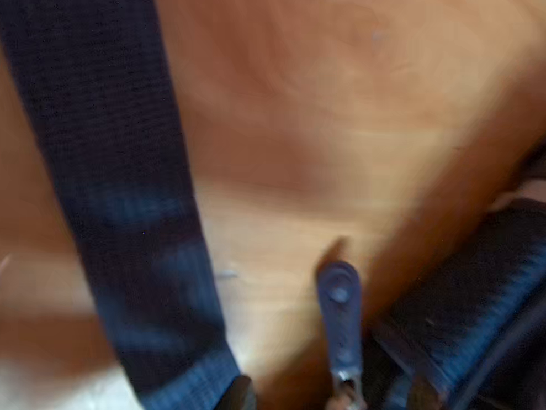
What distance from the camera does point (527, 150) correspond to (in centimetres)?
15.9

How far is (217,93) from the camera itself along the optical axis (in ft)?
0.28

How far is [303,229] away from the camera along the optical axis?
0.11 metres

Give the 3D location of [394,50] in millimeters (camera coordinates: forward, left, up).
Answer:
(104, -36, 43)

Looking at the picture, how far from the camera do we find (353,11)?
0.09m

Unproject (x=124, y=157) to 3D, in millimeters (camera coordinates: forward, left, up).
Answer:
(80, 29, 9)

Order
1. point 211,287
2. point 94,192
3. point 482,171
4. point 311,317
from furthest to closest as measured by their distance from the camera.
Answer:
point 482,171 → point 311,317 → point 211,287 → point 94,192

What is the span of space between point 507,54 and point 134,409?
0.536 ft

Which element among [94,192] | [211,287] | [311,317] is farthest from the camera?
[311,317]

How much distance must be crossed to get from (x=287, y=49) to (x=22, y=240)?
0.216 ft

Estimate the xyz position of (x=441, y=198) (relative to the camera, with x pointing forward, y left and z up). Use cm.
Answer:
(13.8, -6.7, 0.3)

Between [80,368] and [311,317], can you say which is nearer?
[80,368]

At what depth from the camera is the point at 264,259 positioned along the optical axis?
0.348 feet

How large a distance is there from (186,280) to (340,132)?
0.06 metres

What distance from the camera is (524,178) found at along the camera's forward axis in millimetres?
141

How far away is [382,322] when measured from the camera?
0.13m

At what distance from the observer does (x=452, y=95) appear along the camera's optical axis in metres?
0.12

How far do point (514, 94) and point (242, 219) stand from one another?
0.12m

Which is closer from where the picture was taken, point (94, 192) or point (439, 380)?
point (94, 192)

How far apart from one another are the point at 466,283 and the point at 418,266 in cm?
2.2

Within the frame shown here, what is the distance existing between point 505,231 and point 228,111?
0.11 metres

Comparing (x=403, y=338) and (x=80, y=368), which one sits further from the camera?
(x=403, y=338)

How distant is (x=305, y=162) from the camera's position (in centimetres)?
10.2
